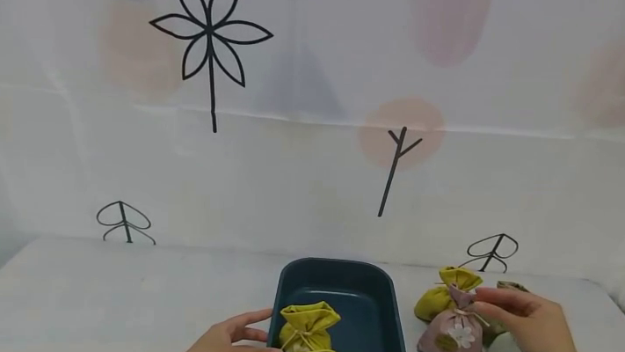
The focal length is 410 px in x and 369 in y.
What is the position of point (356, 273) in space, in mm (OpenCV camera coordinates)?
(70, 168, 632)

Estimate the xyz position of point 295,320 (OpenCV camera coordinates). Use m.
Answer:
(-0.020, 0.187, 0.471)

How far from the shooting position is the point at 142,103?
569mm

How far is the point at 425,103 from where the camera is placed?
545mm

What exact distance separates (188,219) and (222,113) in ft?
0.731

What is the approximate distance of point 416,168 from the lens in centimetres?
60.1

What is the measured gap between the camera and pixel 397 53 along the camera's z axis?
0.508 m

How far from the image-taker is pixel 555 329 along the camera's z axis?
15.73 inches

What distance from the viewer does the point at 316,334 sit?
49.1 cm

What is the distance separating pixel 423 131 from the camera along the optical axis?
56.3 cm

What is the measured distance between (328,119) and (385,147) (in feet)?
0.301

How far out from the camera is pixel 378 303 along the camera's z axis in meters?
0.597

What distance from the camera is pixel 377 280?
2.034 feet

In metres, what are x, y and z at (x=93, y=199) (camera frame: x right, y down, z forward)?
(-0.350, 0.042, 0.669)

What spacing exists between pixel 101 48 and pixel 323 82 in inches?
11.11

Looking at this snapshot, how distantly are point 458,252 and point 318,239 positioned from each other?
240 mm
